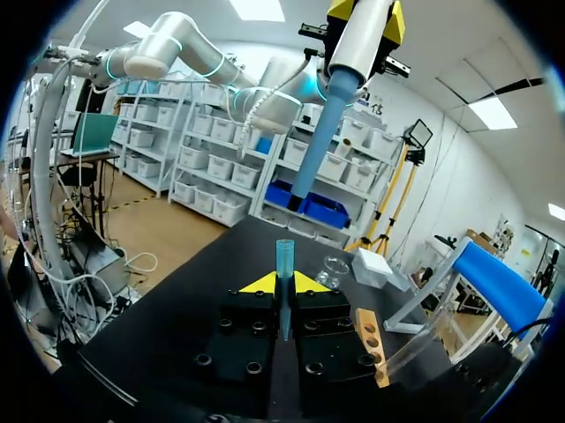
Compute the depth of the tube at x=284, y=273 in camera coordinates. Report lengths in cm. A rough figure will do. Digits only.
11

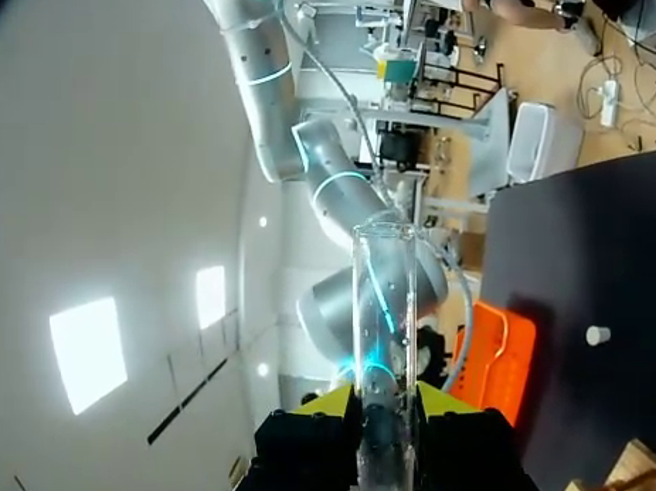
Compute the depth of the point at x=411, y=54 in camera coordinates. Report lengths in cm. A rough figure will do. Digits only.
323

